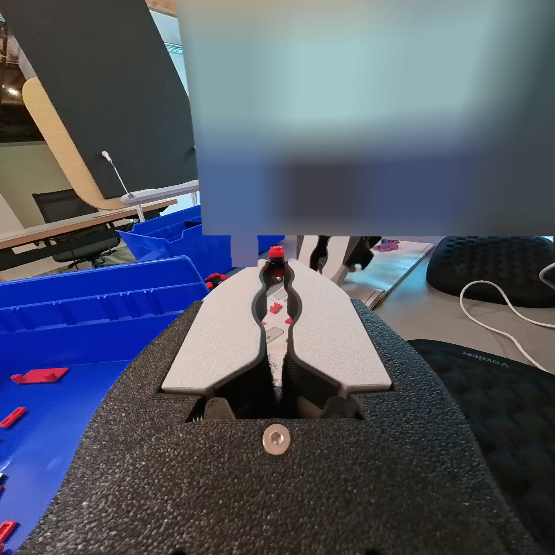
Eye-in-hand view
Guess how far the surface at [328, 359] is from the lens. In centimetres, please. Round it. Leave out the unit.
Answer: 7
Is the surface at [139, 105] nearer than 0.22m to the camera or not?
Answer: no
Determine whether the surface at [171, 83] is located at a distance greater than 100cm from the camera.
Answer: no
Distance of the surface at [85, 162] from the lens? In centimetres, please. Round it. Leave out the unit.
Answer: 44
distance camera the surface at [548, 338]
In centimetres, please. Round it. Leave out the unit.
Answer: 19
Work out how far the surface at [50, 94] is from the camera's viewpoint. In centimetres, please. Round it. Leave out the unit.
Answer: 41
